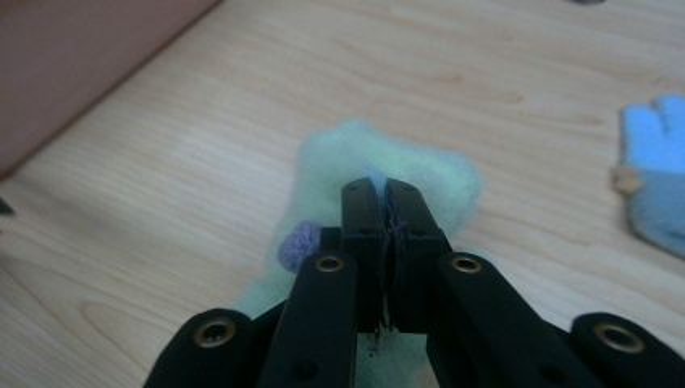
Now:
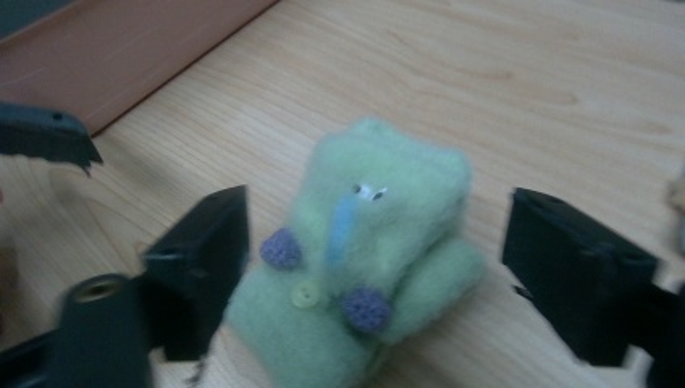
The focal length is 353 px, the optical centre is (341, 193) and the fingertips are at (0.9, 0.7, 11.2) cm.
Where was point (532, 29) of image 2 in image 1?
[469, 32]
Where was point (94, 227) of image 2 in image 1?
[21, 293]
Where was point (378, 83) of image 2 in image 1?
[334, 93]
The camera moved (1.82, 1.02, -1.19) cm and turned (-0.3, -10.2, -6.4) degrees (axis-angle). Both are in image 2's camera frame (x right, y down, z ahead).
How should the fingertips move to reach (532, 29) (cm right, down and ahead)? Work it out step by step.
Same point in image 1: (469, 32)
Lens distortion: small
With the camera's turn undone = (469, 32) rotated by (0.3, 10.2, 6.4) degrees = (566, 35)
Parallax in x = 566 - 532 = 34 px
Pixels from centre = 566 - 341 = 225 px
Depth = (focal length × move right - pixels from centre × move ahead) / parallax = (353 × 1.82 - 225 × (-1.19)) / 34 = (642.46 - (-267.75)) / 34 = 910.21 / 34 = 26.8 cm
Right of the camera ≈ 14.6 cm
Down from the camera ≈ -12.6 cm
From the fingertips = (right, down, depth) - fingertips = (14.6, -12.6, 26.8) - (0.9, 0.7, 11.2) = (13.7, -13.3, 15.6) cm
Would closing now pinch that exact spot? no
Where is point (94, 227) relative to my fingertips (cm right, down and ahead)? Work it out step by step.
Same point in image 1: (21, 293)
Lens distortion: small
With the camera's turn undone = (21, 293) rotated by (0.3, 10.2, 6.4) degrees = (113, 250)
Parallax in y = 250 - 227 = 23 px
Pixels from centre = 250 - 193 = 57 px
Depth = (focal length × move down - pixels from centre × move ahead) / parallax = (353 × 1.02 - 57 × (-1.19)) / 23 = (360.06 - (-67.83)) / 23 = 427.89 / 23 = 18.6 cm
Right of the camera ≈ -13.2 cm
Down from the camera ≈ 1.8 cm
From the fingertips = (right, down, depth) - fingertips = (-13.2, 1.8, 18.6) - (0.9, 0.7, 11.2) = (-14.1, 1.1, 7.4) cm
Would closing now pinch that exact spot? no
